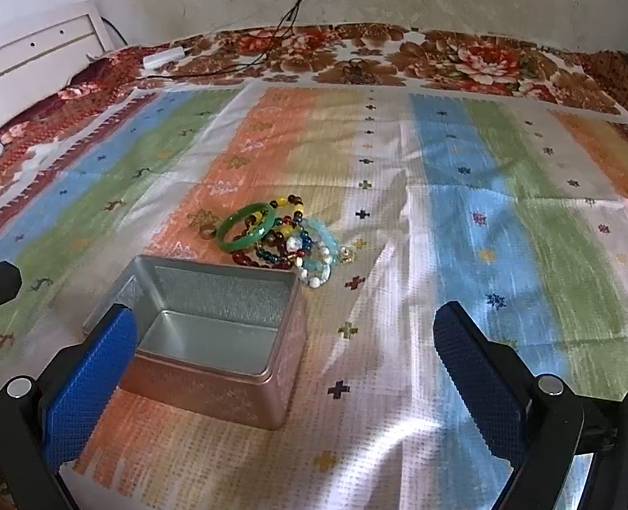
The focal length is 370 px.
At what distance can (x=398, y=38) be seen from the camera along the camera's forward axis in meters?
0.907

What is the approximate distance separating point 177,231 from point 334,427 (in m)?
0.290

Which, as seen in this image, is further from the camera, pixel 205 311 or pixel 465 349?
pixel 205 311

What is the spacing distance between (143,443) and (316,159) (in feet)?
1.418

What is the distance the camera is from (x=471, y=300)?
0.325m

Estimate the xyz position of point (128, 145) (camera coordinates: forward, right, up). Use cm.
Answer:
(60.8, -34.3, 19.7)

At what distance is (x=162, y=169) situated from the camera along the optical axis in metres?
0.529

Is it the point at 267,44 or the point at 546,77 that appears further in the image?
the point at 267,44

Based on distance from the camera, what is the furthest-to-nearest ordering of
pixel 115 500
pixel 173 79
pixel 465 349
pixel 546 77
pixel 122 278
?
pixel 173 79 → pixel 546 77 → pixel 122 278 → pixel 115 500 → pixel 465 349

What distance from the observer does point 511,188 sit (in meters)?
0.449

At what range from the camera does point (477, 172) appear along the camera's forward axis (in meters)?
0.483

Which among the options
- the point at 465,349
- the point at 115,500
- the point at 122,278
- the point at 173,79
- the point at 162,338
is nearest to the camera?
the point at 465,349

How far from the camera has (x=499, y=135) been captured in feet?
1.909

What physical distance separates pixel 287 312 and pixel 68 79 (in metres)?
1.258

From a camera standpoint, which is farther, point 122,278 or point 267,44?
point 267,44

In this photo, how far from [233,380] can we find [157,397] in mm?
91

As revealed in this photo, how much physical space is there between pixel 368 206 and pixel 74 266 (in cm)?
35.5

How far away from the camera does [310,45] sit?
97.0 cm

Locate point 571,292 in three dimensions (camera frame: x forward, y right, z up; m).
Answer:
(0.313, 0.262, -0.047)

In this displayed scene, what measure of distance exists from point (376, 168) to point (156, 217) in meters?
0.298

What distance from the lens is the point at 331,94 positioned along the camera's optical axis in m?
0.737

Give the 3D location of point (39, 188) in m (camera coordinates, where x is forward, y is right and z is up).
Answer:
(0.510, -0.475, 0.102)

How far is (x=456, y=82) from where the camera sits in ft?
2.603
